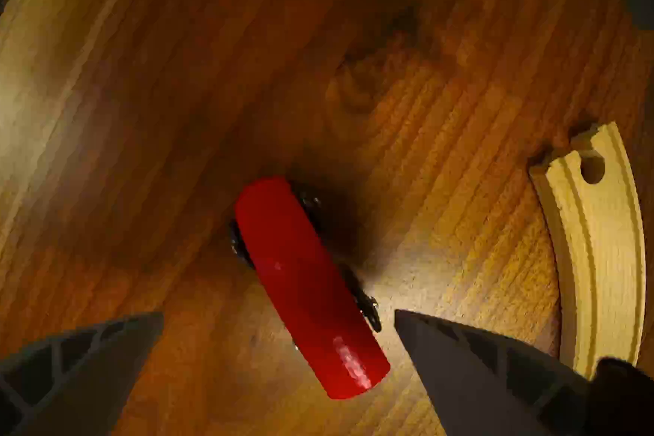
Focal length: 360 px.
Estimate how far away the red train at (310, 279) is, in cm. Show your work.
Actual span: about 7.5 cm
Edge pixels: (249, 184), (377, 383)
Apparent span = sqrt((377 - 249)^2 + (383 - 184)^2) = 237 px
Depth = focal length * actual span / apparent span = 360 * 7.5 / 237 = 11.4 cm
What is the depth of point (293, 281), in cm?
10.5
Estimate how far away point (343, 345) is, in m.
0.105
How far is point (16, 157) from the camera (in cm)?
13.5
